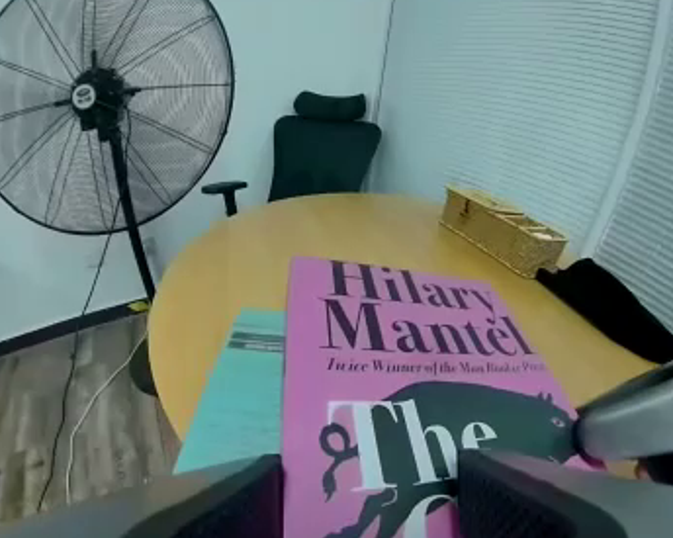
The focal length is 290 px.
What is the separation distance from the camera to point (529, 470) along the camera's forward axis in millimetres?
52

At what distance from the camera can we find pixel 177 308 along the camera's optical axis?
36.0 centimetres

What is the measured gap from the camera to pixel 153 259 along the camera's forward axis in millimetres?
1378

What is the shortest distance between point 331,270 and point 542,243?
52.6cm

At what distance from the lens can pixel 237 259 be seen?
0.483 metres

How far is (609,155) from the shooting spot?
585 mm

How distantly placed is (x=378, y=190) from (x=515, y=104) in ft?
2.504

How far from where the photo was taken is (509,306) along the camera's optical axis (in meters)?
0.423

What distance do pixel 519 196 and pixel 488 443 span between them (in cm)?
96.4

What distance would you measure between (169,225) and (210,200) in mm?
231

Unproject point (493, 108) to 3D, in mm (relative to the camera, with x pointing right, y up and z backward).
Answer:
(502, 547, -857)

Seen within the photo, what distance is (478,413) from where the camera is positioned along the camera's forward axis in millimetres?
103

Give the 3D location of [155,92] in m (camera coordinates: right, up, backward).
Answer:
(-0.496, 0.491, -0.712)

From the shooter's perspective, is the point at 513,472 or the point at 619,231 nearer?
the point at 513,472

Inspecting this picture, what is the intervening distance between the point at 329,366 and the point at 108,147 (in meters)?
0.999

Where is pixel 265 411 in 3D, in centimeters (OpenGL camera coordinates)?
(-5.6, -10.7, -20.7)

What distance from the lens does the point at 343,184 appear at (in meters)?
1.355

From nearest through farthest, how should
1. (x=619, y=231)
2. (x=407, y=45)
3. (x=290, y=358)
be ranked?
(x=290, y=358), (x=619, y=231), (x=407, y=45)

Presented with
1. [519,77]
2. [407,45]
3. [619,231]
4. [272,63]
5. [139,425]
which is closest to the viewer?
[619,231]

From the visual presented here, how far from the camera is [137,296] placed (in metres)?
1.389

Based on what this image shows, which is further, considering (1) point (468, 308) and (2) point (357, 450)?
(1) point (468, 308)

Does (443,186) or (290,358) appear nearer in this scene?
(290,358)

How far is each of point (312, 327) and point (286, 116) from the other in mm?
1478
